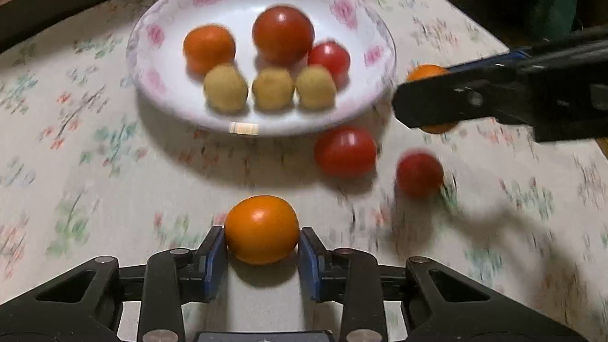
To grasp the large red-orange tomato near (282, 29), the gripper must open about 1.6 in.
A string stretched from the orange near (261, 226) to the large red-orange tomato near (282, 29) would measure 5.4 in.
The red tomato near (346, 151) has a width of 1.4 in.
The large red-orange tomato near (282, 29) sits 8.6 in from the camera.
